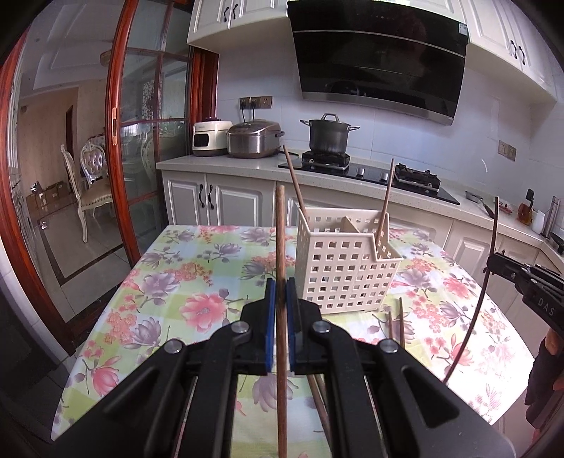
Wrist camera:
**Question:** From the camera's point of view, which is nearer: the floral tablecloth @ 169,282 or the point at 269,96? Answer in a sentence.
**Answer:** Depth-wise, of the floral tablecloth @ 169,282 and the point at 269,96, the nearer is the floral tablecloth @ 169,282.

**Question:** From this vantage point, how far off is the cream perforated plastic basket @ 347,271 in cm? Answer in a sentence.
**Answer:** The camera sees the cream perforated plastic basket @ 347,271 at a depth of 27.9 cm.

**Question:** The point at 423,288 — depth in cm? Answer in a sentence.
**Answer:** The point at 423,288 has a depth from the camera of 37.9 cm.

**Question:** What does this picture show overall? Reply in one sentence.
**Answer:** It shows a kitchen with white cabinets and a flower-patterned table holding a cream perforated basket with sticks in it, with black robotic gripper parts in the foreground.

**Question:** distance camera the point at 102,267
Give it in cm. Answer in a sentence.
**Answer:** Measured from the camera, the point at 102,267 is 142.4 cm away.

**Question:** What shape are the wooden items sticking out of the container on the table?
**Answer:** Long, thin and straight

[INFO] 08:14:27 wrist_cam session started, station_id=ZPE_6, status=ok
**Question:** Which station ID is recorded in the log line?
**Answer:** ZPE_6

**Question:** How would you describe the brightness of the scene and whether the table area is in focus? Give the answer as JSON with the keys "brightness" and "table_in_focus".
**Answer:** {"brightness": "bright", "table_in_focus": true}

